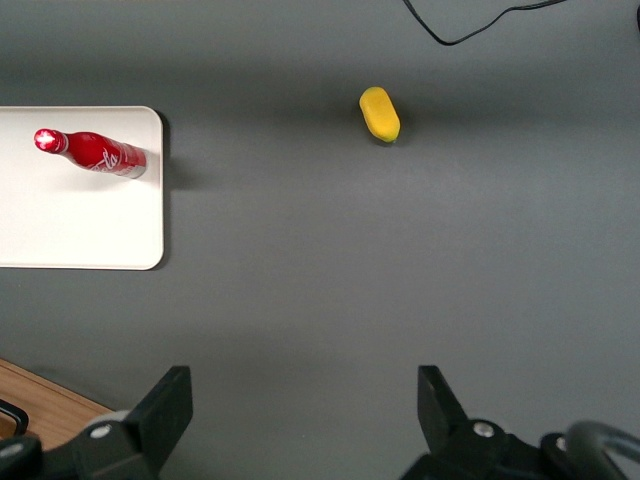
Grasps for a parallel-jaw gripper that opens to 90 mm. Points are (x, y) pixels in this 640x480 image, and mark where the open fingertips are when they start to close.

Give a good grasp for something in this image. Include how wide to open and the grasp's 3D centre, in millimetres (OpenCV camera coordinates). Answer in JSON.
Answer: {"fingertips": [[59, 161], [68, 127]], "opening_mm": 45, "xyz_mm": [-330, -121, 483]}

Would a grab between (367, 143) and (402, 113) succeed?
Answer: Yes

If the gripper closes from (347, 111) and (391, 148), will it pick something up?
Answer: No

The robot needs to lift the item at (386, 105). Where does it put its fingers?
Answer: [[360, 128], [397, 108]]

